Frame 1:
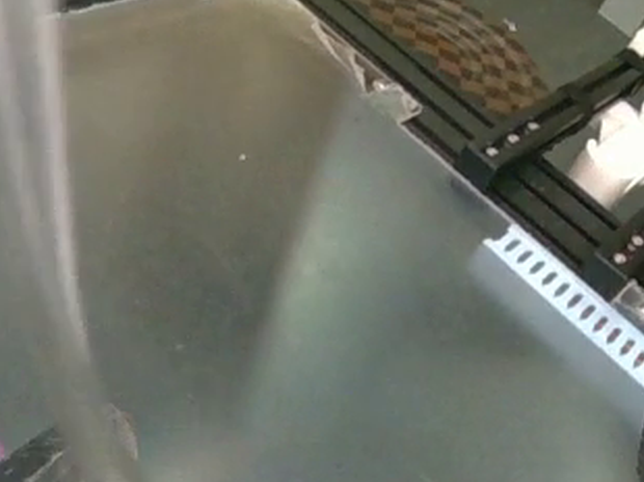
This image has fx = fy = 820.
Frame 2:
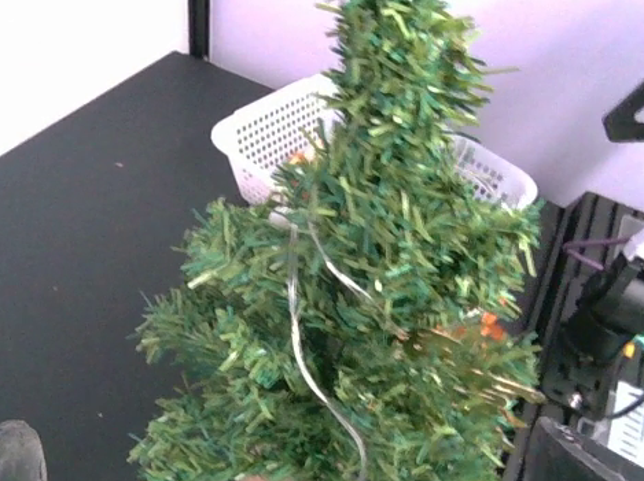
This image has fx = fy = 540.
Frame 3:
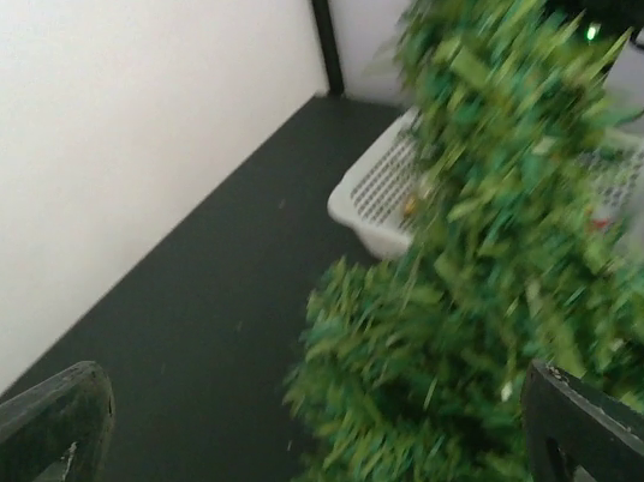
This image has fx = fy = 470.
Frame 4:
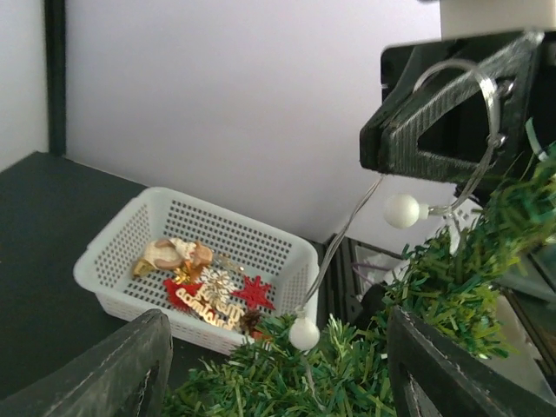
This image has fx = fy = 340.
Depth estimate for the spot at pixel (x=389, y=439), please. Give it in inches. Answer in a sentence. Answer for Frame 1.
The camera is separated from the spot at pixel (x=389, y=439) by 17.0 inches.
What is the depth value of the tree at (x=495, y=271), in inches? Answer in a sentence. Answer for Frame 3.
The estimated depth of the tree at (x=495, y=271) from the camera is 5.0 inches.
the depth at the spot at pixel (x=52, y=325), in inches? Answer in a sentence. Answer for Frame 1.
Looking through the camera, the spot at pixel (x=52, y=325) is about 16.4 inches away.
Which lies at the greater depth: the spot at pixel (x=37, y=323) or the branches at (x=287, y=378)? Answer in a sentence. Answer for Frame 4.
Of the spot at pixel (x=37, y=323) and the branches at (x=287, y=378), the camera is farther from the spot at pixel (x=37, y=323).
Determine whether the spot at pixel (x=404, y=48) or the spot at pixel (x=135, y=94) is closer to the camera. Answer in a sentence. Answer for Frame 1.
Out of the spot at pixel (x=404, y=48) and the spot at pixel (x=135, y=94), closest to the camera is the spot at pixel (x=135, y=94).
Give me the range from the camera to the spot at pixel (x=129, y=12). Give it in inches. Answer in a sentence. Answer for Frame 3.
The spot at pixel (x=129, y=12) lies at roughly 23.6 inches from the camera.
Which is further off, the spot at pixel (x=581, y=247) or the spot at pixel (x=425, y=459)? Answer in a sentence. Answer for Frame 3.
For the spot at pixel (x=581, y=247) versus the spot at pixel (x=425, y=459), the deeper object is the spot at pixel (x=425, y=459).
